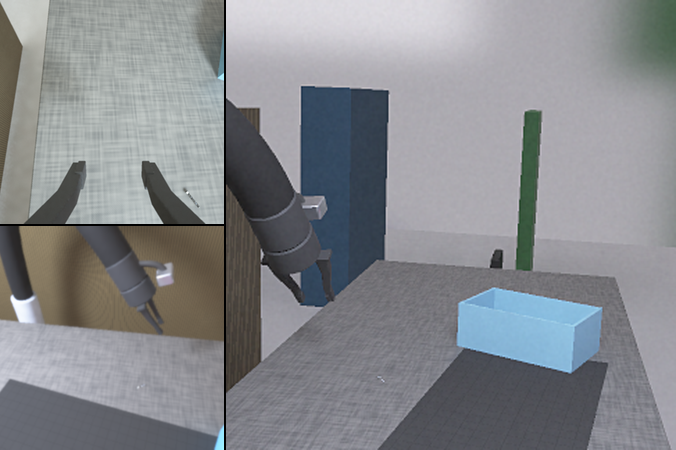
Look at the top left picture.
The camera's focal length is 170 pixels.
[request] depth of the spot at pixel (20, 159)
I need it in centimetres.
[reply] 79cm
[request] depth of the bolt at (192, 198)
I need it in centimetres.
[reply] 22cm
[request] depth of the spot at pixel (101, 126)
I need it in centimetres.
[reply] 24cm
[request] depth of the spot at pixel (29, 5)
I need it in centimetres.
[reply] 112cm
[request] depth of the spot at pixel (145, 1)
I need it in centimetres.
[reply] 34cm
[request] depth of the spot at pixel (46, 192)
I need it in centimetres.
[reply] 20cm
